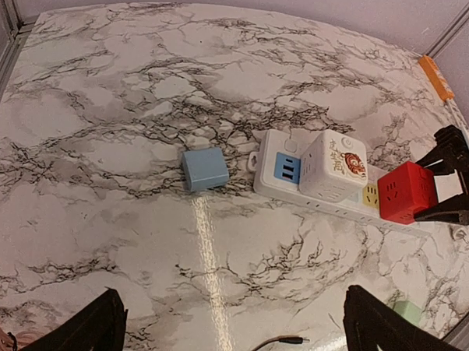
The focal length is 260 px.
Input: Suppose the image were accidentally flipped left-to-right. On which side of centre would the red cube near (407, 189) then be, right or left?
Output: left
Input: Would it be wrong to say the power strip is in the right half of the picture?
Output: no
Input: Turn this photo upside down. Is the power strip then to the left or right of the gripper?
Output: left
